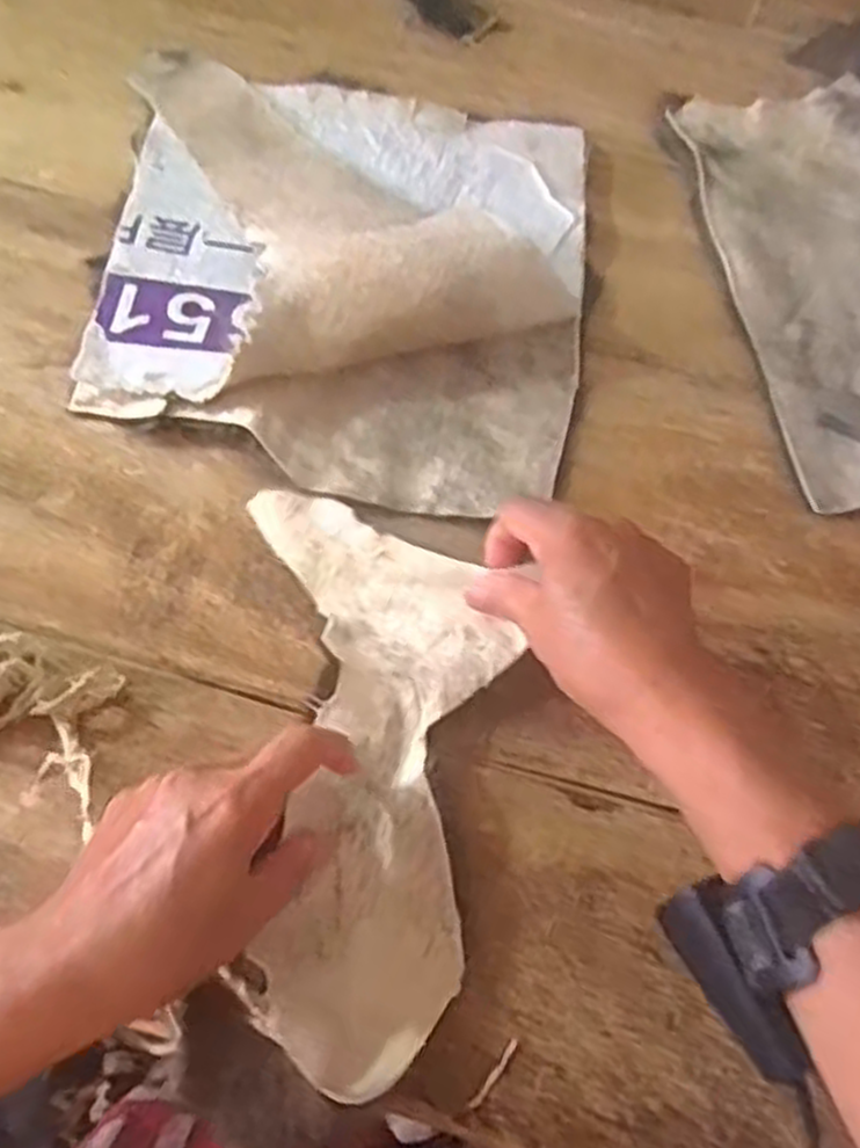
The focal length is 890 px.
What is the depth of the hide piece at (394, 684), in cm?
39.3
